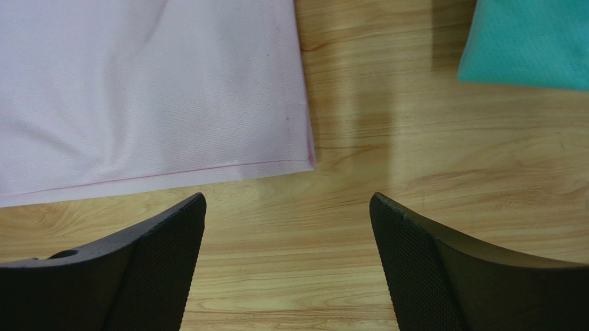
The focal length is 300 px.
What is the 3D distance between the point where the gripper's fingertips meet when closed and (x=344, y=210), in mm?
57

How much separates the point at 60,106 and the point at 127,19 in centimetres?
7.7

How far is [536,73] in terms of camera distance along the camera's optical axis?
0.123m

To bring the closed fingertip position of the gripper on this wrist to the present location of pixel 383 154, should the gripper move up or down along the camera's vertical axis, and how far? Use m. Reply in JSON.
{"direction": "up", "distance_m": 0.023}

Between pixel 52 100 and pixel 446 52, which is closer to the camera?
pixel 446 52

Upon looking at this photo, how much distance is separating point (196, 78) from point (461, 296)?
0.170 meters

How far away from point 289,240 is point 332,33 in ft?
0.435

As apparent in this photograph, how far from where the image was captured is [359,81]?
6.68 inches

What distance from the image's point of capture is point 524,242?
7.24 inches

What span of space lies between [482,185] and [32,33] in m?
0.293

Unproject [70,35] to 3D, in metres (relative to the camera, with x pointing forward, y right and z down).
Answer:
(0.182, -0.137, -0.080)

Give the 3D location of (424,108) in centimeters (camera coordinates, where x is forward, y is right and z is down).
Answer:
(16.9, 7.7, -3.2)

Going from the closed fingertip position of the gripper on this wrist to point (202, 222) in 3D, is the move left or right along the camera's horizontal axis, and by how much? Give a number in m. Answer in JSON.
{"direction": "left", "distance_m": 0.042}

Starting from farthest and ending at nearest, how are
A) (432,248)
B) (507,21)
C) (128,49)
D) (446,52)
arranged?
(128,49), (446,52), (507,21), (432,248)

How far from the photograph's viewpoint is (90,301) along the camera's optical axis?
0.065 meters

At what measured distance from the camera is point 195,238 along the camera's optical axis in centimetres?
13.3

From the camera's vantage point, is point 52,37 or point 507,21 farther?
point 52,37

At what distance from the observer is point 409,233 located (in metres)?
0.102

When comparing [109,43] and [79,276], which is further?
[109,43]

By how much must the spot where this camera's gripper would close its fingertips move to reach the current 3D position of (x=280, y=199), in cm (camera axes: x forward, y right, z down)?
(4.6, -0.6, 0.6)

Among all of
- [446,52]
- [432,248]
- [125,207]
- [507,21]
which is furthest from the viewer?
[125,207]

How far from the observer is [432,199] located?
7.22 inches

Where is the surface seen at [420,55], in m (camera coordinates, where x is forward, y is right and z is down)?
(0.162, 0.072, -0.060)

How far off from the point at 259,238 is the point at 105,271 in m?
0.140

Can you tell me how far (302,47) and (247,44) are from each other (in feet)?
0.104

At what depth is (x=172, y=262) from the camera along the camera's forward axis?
10.8 centimetres

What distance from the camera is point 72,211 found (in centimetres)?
21.8
